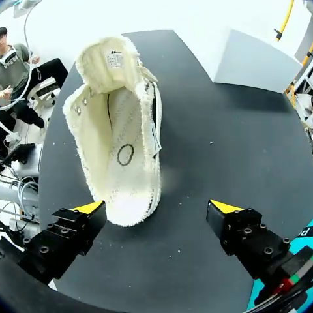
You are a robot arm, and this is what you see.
> Which is nearest the camera out of the spot at [205, 57] and the shoe located at [119, 130]? Answer in JSON.
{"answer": "shoe located at [119, 130]"}
> Guess how far the spot at [80, 67] is from the lens. (Unit: centimetres) Answer in JSON.
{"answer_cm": 10.6}
> Which object lies further away from the lens, the spot at [79, 132] or the spot at [196, 121]? Answer in JSON.
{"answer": "spot at [196, 121]"}
> Work out how far the spot at [88, 133] is from the camera's viewpoint. (Unit: centimetres) Answer in JSON.
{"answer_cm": 14.1}
> Quick sanity check: the spot at [253, 197] more than 40 cm out from the camera? Answer in JSON.
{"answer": false}
> How far is the spot at [168, 43] from where the picture was taken? (Unit: centimetres) Answer in JSON.
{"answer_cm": 32.8}
